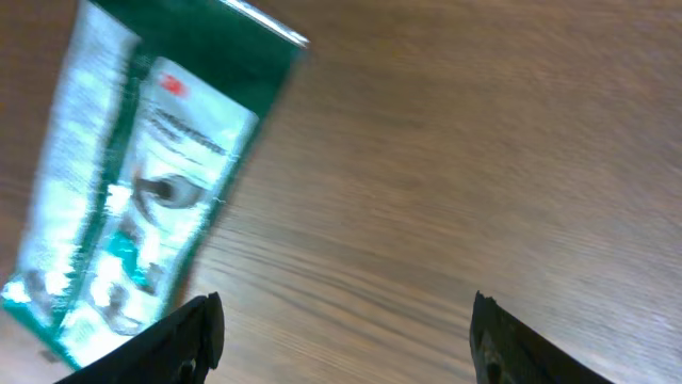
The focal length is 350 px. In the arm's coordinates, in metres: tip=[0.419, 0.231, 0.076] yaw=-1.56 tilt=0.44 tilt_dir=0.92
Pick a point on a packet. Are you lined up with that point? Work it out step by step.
Packet: at (176, 68)
Going straight down, the gripper lands at: (396, 236)
Offset right in the picture ≈ -0.125 m
Offset up in the picture ≈ 0.085 m
Picture right, in the arm's axes = (cos(yaw), sin(yaw)) = (cos(-1.56), sin(-1.56)) = (0.011, -1.000)
Picture up, in the arm's axes = (-sin(yaw), cos(yaw)) = (1.000, 0.011)
Move = offset right × picture right + offset up × picture up = -0.125 × (0.011, -1.000) + 0.085 × (1.000, 0.011) = (0.084, 0.126) m
Goal = tip + move = (0.419, 0.231) + (0.084, 0.126) = (0.503, 0.357) m
Length of the move = √(0.084² + 0.126²) = 0.151 m
Lined up (within 0.02 m)? 0.151 ≥ 0.02, so no
